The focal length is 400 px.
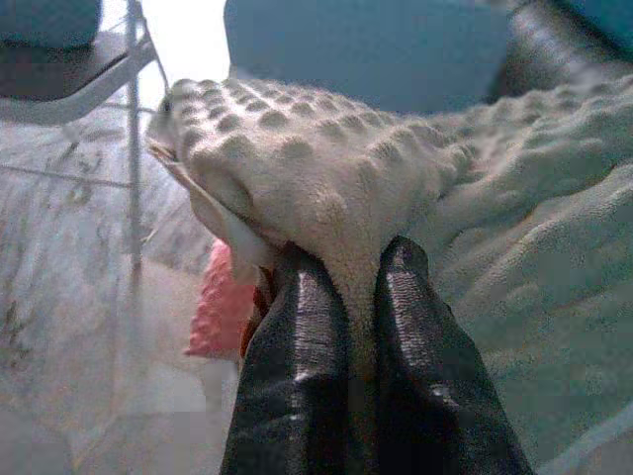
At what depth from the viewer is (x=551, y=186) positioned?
0.390 feet

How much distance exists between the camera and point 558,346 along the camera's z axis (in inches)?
3.53

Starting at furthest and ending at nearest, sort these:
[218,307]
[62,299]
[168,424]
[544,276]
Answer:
1. [62,299]
2. [168,424]
3. [218,307]
4. [544,276]

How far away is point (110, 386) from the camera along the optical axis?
801 mm

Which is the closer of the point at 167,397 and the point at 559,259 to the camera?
the point at 559,259

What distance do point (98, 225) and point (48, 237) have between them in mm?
119

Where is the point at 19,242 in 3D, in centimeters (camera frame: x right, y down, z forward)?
(-76.5, 1.3, 101.2)

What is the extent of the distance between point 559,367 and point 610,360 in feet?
0.04

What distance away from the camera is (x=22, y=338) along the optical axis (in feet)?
2.80

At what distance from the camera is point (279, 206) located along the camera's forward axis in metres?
0.08

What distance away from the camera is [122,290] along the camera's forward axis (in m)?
0.94

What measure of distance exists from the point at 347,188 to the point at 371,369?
0.118 ft

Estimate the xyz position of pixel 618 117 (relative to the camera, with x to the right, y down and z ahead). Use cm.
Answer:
(9.5, -3.9, 12.9)

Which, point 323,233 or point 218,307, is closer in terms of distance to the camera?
point 323,233

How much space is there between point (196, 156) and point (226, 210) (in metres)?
0.02

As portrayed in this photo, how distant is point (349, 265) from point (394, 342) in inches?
0.66

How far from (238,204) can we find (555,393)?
8.1 cm

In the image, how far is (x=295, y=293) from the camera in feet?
0.22

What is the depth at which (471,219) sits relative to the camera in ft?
0.38

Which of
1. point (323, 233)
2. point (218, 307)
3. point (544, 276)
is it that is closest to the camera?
point (323, 233)

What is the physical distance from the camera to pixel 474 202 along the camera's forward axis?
117mm

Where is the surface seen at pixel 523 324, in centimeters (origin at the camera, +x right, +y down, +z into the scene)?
(4.7, 2.0, 9.3)

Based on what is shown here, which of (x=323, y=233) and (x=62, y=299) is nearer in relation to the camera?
(x=323, y=233)
